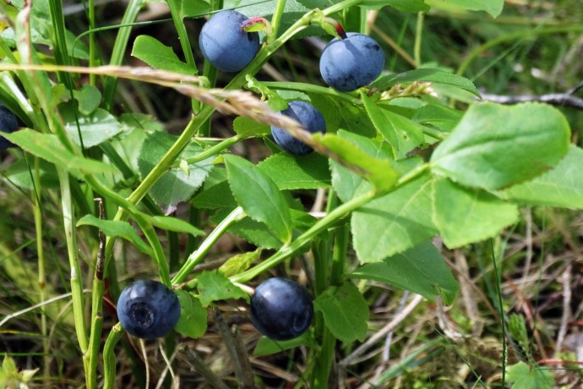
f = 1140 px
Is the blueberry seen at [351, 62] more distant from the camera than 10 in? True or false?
false
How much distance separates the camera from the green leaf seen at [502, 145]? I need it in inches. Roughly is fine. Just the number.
5
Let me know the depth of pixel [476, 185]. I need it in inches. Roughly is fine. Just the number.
5
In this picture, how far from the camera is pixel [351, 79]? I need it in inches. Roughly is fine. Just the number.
6
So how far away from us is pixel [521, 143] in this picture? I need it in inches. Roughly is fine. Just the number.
5
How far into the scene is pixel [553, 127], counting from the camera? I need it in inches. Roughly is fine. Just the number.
5
